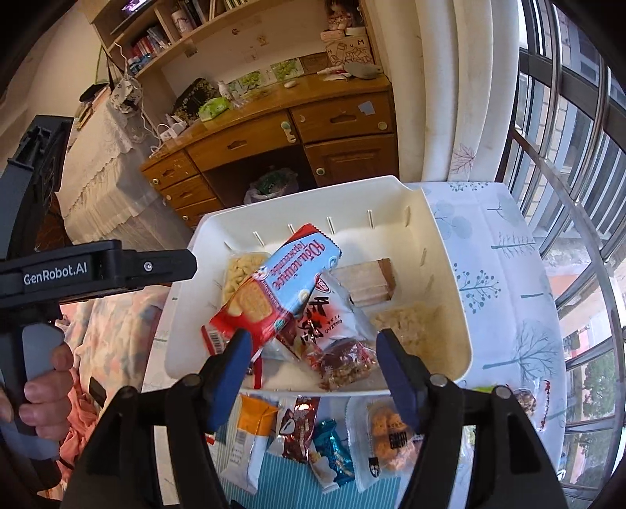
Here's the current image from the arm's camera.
1. Tell me the distance from the viewpoint to the spot at (x=342, y=333).
0.220m
2. Can you measure the spot at (x=393, y=420) to the spot at (x=342, y=333)?
0.100m
3. Length of the straight line joining the spot at (x=186, y=370) and the spot at (x=475, y=385)?
0.340m
4. Tell me how far into the scene the spot at (x=394, y=201) sits, measured from the camera.
0.305m
